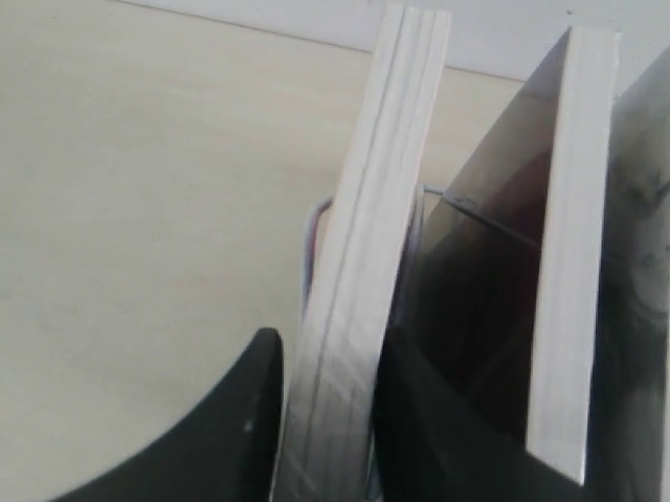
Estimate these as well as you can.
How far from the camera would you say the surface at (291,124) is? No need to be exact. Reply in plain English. From where the picture was taken, the surface at (291,124) is about 14 inches away.
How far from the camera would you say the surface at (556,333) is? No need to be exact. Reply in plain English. From where the picture was taken, the surface at (556,333) is about 4 inches away.
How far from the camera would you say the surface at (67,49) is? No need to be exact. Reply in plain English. From where the picture was taken, the surface at (67,49) is about 15 inches away.
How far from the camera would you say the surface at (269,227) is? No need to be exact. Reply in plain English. From where the picture was taken, the surface at (269,227) is about 13 inches away.
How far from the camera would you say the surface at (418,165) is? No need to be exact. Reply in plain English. From where the picture was taken, the surface at (418,165) is about 4 inches away.
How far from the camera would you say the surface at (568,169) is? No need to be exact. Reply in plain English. From where the picture was taken, the surface at (568,169) is about 4 inches away.
